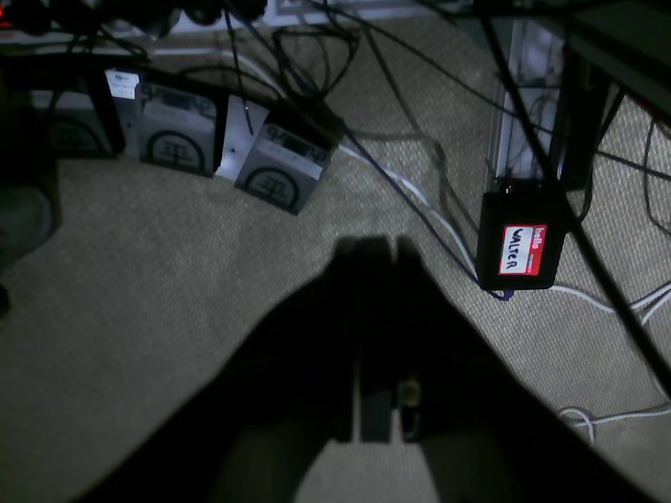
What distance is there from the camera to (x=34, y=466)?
1.126 m

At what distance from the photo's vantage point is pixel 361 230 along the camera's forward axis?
0.700 m

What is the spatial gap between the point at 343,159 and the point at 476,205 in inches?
7.65

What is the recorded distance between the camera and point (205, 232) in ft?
2.369

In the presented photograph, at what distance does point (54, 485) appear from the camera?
3.842 ft

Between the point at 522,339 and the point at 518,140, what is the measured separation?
16.80 inches

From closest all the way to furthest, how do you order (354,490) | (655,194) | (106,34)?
1. (106,34)
2. (655,194)
3. (354,490)

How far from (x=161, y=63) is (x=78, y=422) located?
2.639ft

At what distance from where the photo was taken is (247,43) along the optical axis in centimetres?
54.7

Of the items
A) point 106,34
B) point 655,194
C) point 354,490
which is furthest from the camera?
point 354,490

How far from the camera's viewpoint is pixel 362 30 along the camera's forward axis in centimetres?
54.5

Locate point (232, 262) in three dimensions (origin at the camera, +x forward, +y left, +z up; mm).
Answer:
(748, 154, -17)

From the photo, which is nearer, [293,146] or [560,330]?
[293,146]

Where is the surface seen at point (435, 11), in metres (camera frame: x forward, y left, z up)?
(0.472, -0.099, 0.234)

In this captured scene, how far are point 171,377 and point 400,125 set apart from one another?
2.084ft

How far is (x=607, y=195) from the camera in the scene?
0.677 metres

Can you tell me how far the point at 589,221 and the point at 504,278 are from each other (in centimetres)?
20.1

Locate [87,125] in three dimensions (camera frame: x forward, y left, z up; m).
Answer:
(0.579, 0.283, 0.144)

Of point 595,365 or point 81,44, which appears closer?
point 81,44

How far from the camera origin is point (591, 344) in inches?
32.63

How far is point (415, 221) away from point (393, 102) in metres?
0.170

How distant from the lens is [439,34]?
53.8 centimetres

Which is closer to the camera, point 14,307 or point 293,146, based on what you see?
point 293,146
